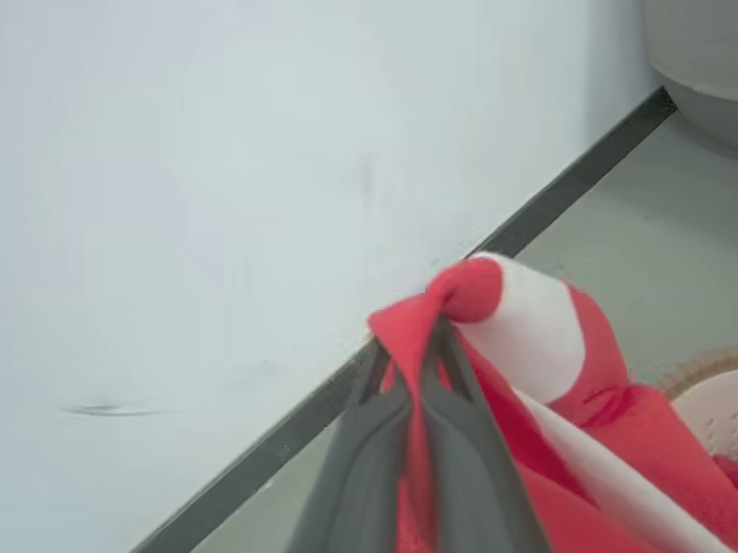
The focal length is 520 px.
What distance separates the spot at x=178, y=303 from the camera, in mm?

Approx. 369 millimetres

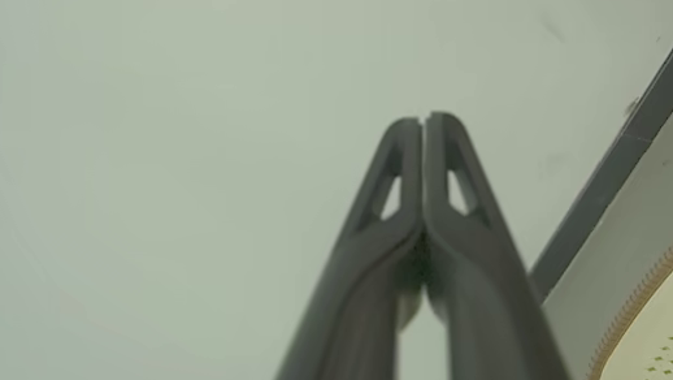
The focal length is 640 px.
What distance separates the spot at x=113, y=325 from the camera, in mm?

Approx. 886 millimetres

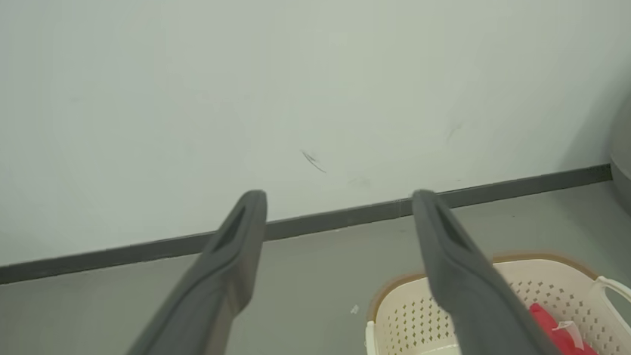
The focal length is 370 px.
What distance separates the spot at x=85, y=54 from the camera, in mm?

Approx. 508 millimetres

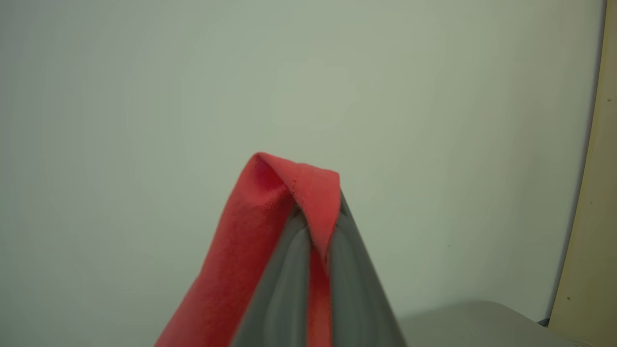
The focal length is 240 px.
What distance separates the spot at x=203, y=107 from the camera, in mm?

Approx. 436 millimetres

